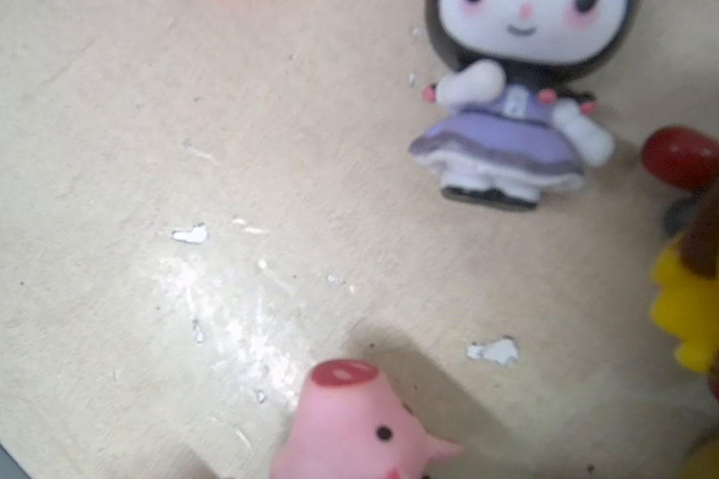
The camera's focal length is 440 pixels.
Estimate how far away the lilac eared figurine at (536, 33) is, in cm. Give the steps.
Real span ≈ 3.3 cm
Edge pixels: (426, 10), (615, 50)
Span in the image = √((615 - 426)² + (50 - 10)²) = 193 px
Distance = focal length · real span / span in the image = 440 · 3.3 / 193 = 7.5 cm
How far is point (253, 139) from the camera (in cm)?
11.3
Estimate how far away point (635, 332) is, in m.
0.10
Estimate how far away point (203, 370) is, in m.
0.12
